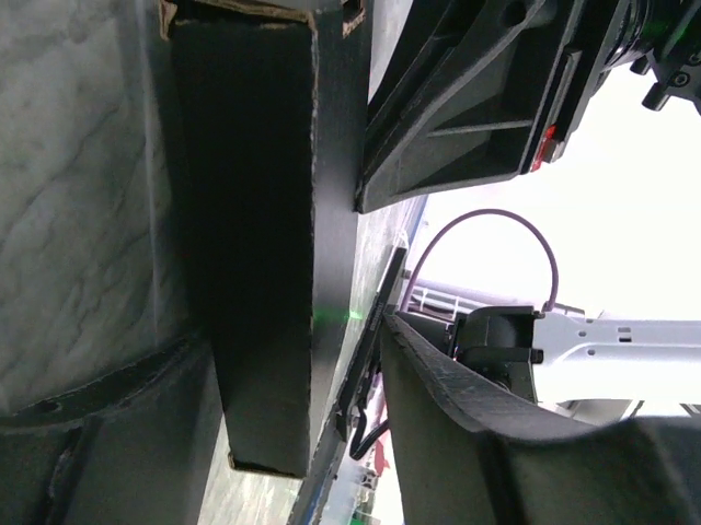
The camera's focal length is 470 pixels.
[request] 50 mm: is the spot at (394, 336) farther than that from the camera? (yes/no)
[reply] Yes.
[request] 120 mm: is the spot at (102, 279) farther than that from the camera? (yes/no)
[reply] No.
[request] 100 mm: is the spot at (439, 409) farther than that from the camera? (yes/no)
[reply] No.
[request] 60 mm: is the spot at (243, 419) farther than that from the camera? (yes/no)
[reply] Yes.
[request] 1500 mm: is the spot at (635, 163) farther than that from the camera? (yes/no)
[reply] No.
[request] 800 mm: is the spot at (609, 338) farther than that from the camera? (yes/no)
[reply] No.
